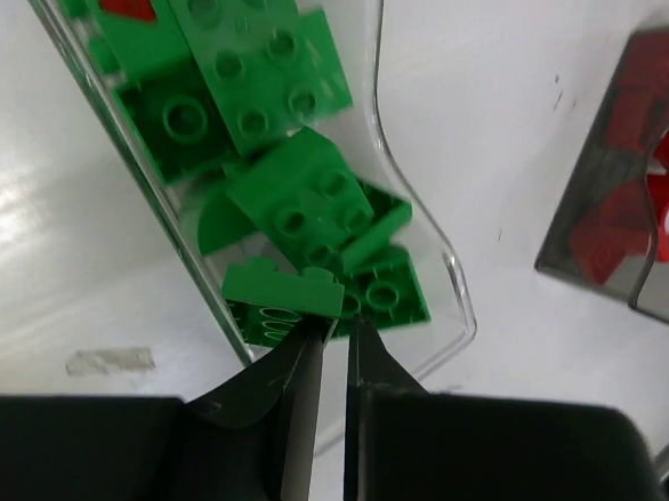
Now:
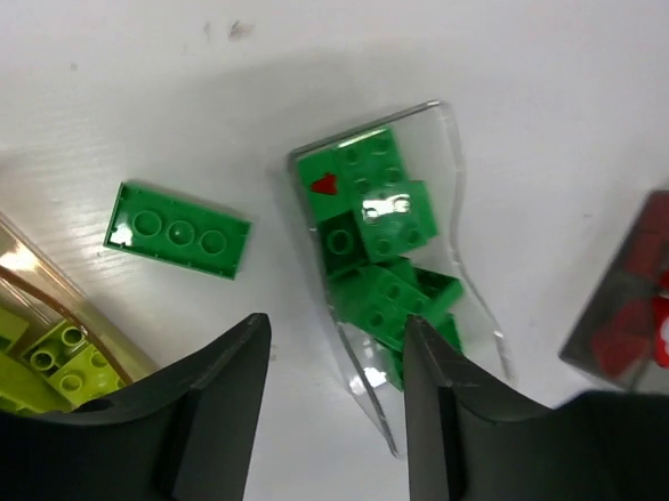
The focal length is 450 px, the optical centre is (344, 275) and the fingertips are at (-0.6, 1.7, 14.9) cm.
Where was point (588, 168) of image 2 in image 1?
[552, 11]
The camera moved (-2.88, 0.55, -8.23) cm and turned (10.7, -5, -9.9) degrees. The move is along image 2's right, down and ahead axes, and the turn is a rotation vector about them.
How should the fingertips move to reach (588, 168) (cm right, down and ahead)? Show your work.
In image 1: (552, 11)
Lens distortion: small
With the camera's turn undone = (552, 11) rotated by (-10.7, 5, 9.9) degrees = (617, 144)
Disparity in x = 617 − 588 = 29 px
Pixels from centre = 617 − 344 = 273 px
Depth = (focal length × move right − pixels from centre × move ahead) ÷ disparity = (450 × (-2.88) − 273 × (-8.23)) ÷ 29 = (-1296 − (-2246.79)) ÷ 29 = 950.79 ÷ 29 = 32.8 cm
Right of the camera ≈ 18.0 cm
Down from the camera ≈ -7.9 cm
From the fingertips = (right, down, depth) − fingertips = (18.0, -7.9, 32.8) − (-0.6, 1.7, 14.9) = (18.6, -9.6, 17.9) cm
Between the fingers? no
